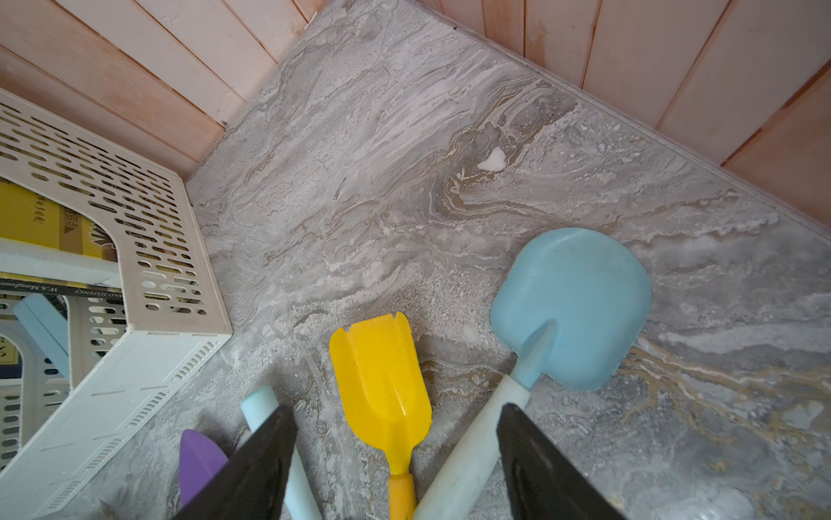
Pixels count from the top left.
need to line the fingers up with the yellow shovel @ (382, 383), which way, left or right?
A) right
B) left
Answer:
B
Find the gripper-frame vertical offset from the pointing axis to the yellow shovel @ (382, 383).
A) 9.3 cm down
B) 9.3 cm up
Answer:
A
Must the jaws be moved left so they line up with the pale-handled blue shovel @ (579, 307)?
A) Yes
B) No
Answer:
B
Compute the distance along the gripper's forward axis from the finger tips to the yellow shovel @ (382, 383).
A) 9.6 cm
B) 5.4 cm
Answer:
A
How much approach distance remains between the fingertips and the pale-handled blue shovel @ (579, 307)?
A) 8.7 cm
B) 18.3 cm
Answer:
A
